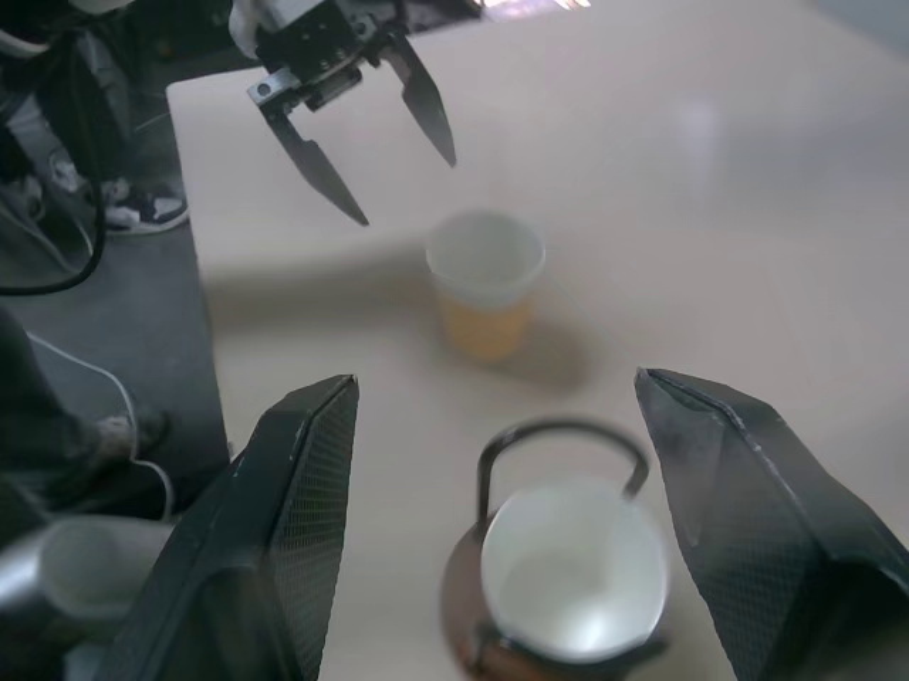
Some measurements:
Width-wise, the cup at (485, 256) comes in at 63 mm.
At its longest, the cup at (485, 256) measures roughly 92 mm.
